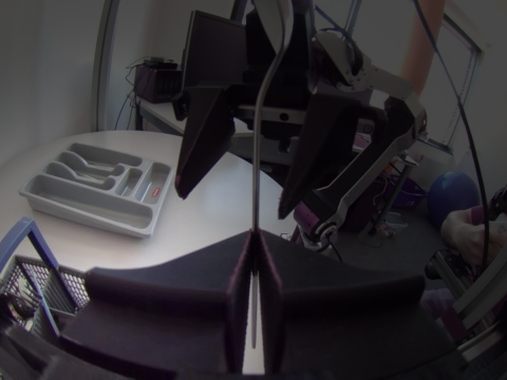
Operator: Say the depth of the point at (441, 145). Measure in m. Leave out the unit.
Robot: 2.622
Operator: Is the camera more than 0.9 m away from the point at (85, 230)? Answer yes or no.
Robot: no
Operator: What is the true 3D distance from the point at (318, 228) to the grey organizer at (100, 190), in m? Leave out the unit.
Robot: 0.462
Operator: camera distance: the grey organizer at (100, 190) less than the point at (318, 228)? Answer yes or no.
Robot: no
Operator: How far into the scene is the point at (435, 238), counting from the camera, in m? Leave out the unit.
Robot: 2.027
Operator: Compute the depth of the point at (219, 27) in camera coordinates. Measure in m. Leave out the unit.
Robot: 1.060
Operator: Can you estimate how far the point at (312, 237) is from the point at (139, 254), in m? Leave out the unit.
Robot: 0.329
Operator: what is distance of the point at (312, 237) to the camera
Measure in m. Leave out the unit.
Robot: 0.400
